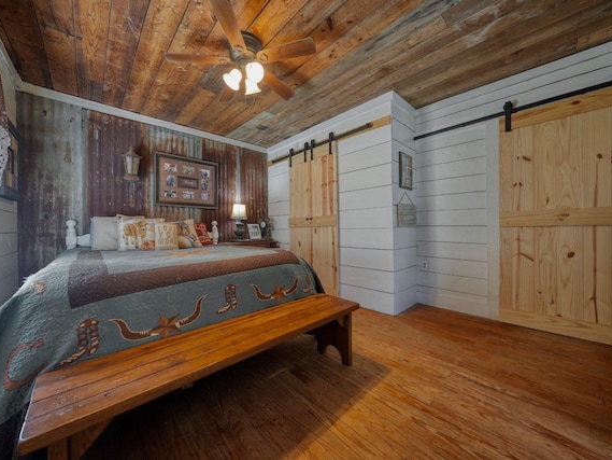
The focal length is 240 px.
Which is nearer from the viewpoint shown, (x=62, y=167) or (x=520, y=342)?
(x=520, y=342)

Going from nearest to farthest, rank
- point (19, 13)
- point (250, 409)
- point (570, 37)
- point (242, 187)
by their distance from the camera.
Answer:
point (250, 409)
point (19, 13)
point (570, 37)
point (242, 187)

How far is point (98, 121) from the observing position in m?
2.62

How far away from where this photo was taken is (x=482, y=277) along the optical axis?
2.57m

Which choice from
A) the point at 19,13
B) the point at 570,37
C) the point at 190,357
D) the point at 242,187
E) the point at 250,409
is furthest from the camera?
the point at 242,187

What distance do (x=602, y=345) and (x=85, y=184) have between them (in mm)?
5018

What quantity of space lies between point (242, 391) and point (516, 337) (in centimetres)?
227

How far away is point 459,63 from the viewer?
7.14 ft

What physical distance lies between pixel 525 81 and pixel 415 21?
1423 millimetres

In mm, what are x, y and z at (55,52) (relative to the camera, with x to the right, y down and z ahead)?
(-2060, -1451, 1846)

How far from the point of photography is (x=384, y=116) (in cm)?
266

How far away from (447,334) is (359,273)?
1.04 metres

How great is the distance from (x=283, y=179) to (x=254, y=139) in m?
0.77

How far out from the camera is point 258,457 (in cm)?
100

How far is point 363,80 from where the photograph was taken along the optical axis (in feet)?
7.81

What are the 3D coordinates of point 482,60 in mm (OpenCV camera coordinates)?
(1528, -1478, 2163)

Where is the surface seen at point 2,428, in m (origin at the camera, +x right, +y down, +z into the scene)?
(-1.03, 0.67, 0.76)

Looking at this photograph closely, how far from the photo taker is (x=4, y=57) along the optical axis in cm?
181

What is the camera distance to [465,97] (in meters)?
2.66

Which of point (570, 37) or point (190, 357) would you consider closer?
point (190, 357)

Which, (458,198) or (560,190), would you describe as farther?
(458,198)

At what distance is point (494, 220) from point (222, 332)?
2739 mm

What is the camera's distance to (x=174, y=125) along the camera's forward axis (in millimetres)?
3141
